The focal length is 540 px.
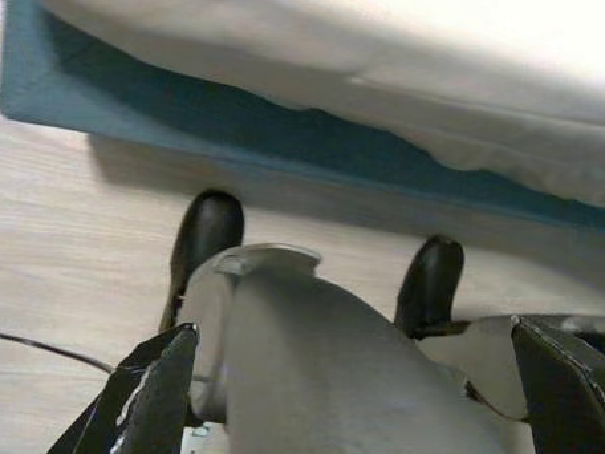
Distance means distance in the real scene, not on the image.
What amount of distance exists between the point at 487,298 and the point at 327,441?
61.6 centimetres

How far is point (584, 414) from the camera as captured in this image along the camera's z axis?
0.083 metres

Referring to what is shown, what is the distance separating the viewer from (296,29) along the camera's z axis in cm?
17.5

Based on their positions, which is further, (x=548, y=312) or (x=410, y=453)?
(x=548, y=312)

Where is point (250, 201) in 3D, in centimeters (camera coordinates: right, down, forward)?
(-5.8, -2.8, 60.5)

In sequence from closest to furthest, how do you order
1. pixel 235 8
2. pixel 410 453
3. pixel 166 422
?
pixel 166 422 < pixel 410 453 < pixel 235 8

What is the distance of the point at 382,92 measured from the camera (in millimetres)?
203

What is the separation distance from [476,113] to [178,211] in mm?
427

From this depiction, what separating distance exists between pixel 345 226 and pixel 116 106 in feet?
1.227

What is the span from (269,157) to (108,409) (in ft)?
0.834

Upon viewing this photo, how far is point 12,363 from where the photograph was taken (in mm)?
579

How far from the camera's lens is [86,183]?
0.562 metres

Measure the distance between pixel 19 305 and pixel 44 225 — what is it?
93 mm

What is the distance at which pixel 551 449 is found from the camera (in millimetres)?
93

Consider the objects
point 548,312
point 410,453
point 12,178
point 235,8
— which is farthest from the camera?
point 548,312

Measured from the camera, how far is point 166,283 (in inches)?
23.80

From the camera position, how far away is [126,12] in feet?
0.574

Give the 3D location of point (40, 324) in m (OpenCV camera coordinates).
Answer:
(-0.283, 0.105, 0.581)

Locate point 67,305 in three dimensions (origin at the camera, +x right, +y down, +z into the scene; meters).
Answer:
(-0.255, 0.086, 0.584)

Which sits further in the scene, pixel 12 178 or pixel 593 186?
pixel 12 178

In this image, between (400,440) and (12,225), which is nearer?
(400,440)

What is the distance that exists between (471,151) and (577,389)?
0.199 meters

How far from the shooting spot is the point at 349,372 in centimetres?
16.0
